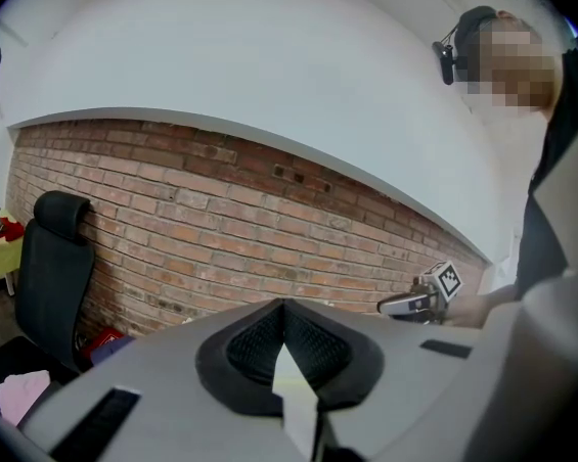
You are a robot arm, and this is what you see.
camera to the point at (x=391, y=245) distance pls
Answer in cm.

69 centimetres.

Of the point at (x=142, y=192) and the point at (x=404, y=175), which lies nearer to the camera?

The point at (x=142, y=192).

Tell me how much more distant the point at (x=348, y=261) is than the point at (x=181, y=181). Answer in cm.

19 centimetres.

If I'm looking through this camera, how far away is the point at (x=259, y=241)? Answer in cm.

53 centimetres.

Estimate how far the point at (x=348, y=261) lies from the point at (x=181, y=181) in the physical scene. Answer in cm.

71 centimetres.

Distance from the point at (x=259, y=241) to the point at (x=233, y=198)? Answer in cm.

17 centimetres.

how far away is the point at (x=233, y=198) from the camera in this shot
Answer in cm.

50 centimetres.

